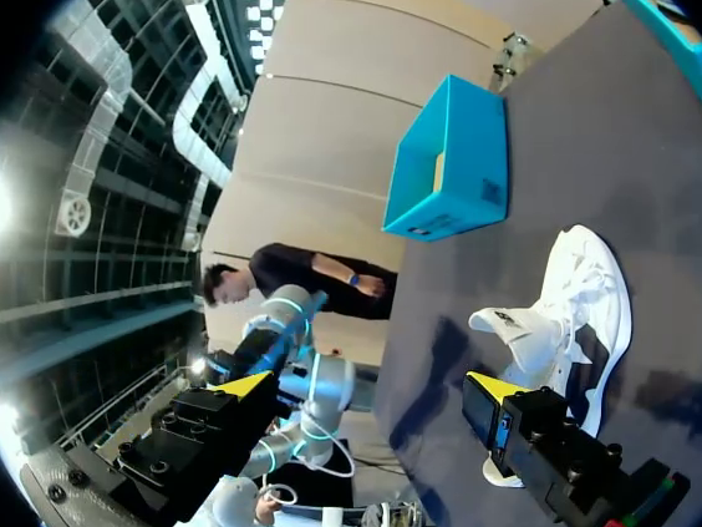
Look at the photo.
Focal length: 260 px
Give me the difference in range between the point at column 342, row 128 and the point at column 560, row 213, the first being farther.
1.50 m
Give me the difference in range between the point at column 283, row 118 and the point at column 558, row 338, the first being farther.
1.55 m
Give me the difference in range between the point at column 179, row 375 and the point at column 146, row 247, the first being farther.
1.22 m
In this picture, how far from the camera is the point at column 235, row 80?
4.80 m
